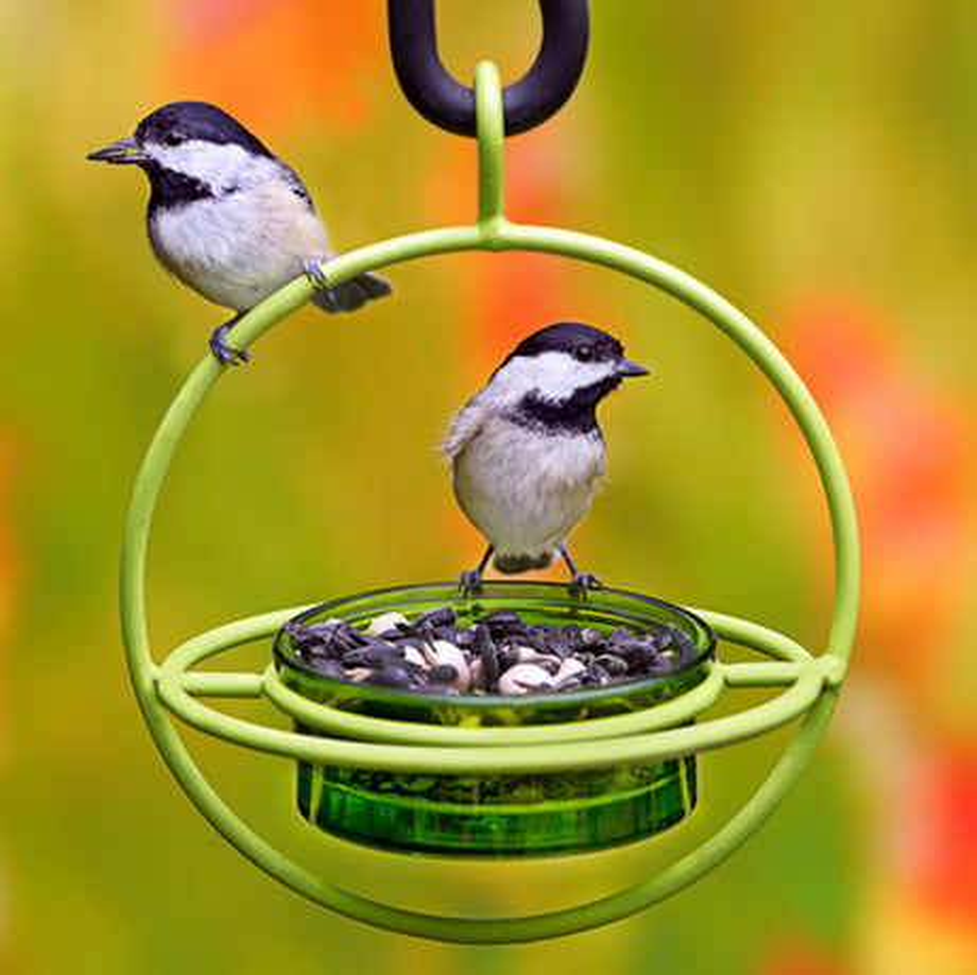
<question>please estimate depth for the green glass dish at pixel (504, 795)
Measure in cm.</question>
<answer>54.5 cm.</answer>
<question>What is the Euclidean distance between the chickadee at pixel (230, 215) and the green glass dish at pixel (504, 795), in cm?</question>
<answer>17.6 cm.</answer>
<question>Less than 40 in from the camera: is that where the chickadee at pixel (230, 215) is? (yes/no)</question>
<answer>Yes.</answer>
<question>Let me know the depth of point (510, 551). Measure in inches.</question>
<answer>25.5 in.</answer>
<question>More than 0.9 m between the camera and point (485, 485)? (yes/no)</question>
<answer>No.</answer>
